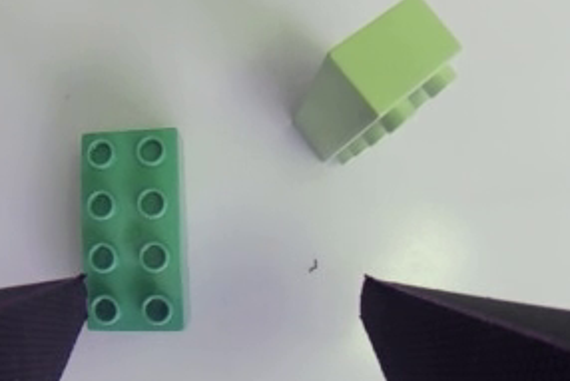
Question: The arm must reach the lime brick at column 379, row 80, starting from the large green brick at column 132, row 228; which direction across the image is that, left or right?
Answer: right

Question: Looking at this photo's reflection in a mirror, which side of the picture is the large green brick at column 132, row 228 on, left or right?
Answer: right

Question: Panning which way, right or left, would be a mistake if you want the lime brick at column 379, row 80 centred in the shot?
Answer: left

